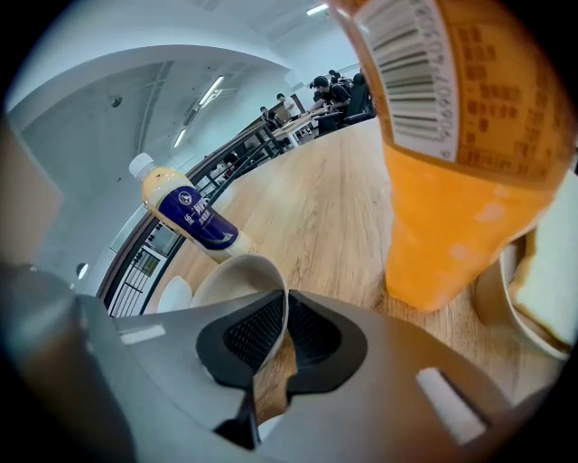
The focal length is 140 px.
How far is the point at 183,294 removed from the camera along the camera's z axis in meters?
0.210

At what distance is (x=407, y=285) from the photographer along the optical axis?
72 mm

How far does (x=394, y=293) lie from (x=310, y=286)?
86mm

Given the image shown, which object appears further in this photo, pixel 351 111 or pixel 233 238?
pixel 351 111

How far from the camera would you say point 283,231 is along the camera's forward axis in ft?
0.779

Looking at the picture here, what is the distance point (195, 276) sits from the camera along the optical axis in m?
0.301

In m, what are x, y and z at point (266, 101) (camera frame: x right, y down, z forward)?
(-0.811, -4.700, 4.050)

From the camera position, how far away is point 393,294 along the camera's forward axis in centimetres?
9.0

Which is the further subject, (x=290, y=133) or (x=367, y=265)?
(x=290, y=133)

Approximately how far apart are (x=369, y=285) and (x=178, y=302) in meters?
0.305

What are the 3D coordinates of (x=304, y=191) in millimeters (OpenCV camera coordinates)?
(35, -78, 291)

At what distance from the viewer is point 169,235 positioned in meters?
5.854

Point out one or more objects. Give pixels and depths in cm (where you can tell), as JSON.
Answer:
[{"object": "orange bottle", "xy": [452, 226]}, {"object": "milky drink bottle", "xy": [185, 222], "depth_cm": 14.7}]

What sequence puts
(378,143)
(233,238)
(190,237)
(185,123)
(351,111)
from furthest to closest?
(185,123)
(351,111)
(378,143)
(233,238)
(190,237)

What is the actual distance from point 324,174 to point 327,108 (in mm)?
2340

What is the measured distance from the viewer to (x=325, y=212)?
21.3 centimetres

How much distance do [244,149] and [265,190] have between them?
3100 millimetres

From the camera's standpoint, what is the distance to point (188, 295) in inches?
8.64
